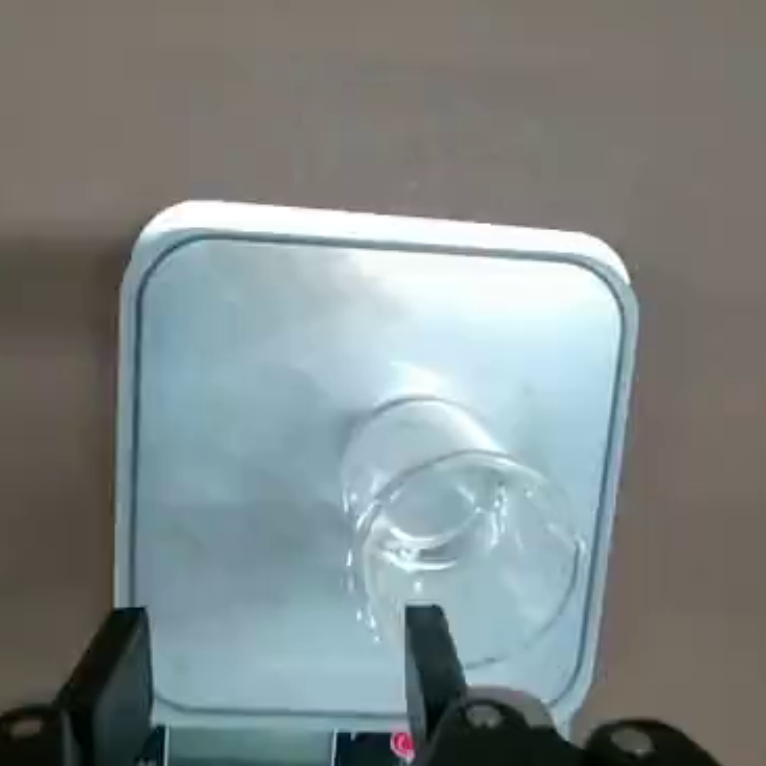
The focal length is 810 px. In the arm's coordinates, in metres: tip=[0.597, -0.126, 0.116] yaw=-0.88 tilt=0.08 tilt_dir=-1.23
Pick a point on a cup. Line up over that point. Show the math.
Cup: at (462, 524)
Going straight down, the gripper lands at: (277, 505)
Error right in the picture: about 0.054 m
Error up in the picture: about -0.008 m
Picture right, in the arm's axes = (cos(yaw), sin(yaw)) = (cos(-0.88), sin(-0.88)) = (0.637, -0.771)
Picture up, in the arm's axes = (-sin(yaw), cos(yaw)) = (0.771, 0.637)
Move = error right * picture right + error up * picture up = 0.054 * (0.637, -0.771) + (-0.008) * (0.771, 0.637) = (0.028, -0.047) m
New position = tip + move = (0.597, -0.126) + (0.028, -0.047) = (0.625, -0.173) m
Distance to move = sqrt(0.028^2 + (-0.047)^2) = 0.055 m
Already lined up (within 0.02 m)? 0.055 >= 0.02, so no
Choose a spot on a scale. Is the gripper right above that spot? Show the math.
Scale: at (282, 328)
Going straight down, the gripper lands at: (277, 505)
Error right in the picture: about 0.002 m
Error up in the picture: about 0.051 m
Picture right, in the arm's axes = (cos(yaw), sin(yaw)) = (cos(-0.88), sin(-0.88)) = (0.637, -0.771)
Picture up, in the arm's axes = (-sin(yaw), cos(yaw)) = (0.771, 0.637)
Move = error right * picture right + error up * picture up = 0.002 * (0.637, -0.771) + 0.051 * (0.771, 0.637) = (0.041, 0.031) m
New position = tip + move = (0.597, -0.126) + (0.041, 0.031) = (0.638, -0.095) m
Distance to move = sqrt(0.041^2 + 0.031^2) = 0.051 m
Lined up (within 0.02 m)? 0.051 >= 0.02, so no
